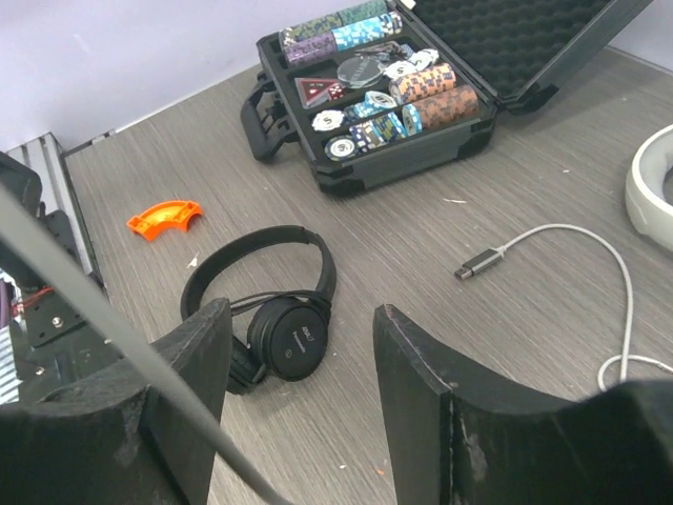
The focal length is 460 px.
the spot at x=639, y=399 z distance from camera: 3.6 centimeters
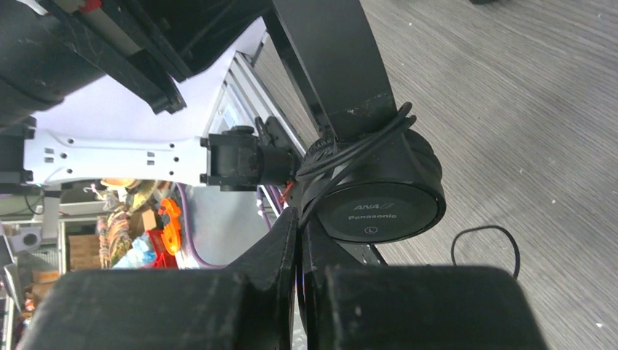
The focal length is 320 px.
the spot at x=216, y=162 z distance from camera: 40.6 centimeters
